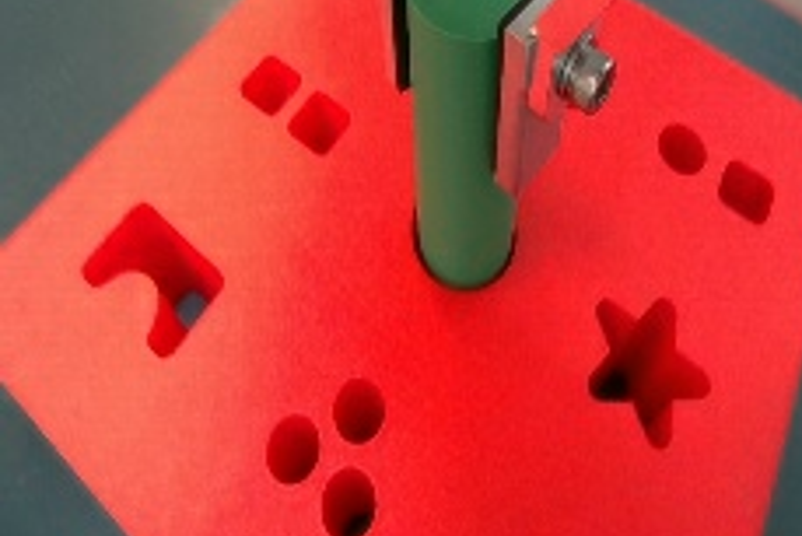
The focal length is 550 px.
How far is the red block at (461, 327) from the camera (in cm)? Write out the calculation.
Real span ≈ 24.6 cm
Opposite edges: (32, 220), (790, 409)
Span in pixels = √((790 − 32)² + (409 − 220)²) = 781 px
Depth = focal length × real span ÷ span in pixels = 550 × 24.6 ÷ 781 = 17.3 cm
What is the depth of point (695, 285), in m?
0.180
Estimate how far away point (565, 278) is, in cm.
17.9
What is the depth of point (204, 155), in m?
0.193
